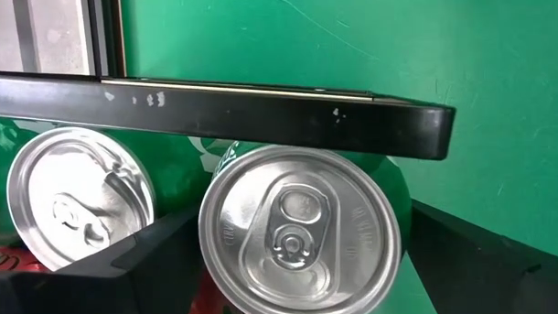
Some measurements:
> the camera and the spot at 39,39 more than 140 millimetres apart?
yes
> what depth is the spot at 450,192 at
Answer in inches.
The camera is 9.1 inches from the spot at 450,192.
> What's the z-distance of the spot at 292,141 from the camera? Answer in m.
Depth: 0.063 metres.
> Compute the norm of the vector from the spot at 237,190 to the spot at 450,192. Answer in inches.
About 8.3 inches.
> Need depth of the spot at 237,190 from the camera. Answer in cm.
The depth is 8.2 centimetres.
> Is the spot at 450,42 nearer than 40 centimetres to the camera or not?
yes
